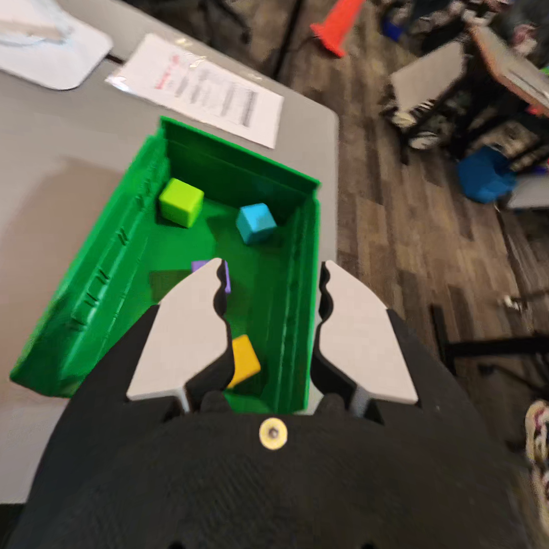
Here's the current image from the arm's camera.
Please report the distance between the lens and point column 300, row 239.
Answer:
31 cm
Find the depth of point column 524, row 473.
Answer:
124 cm
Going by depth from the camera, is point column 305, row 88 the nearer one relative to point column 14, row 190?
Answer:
No
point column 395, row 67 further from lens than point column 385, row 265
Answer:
Yes
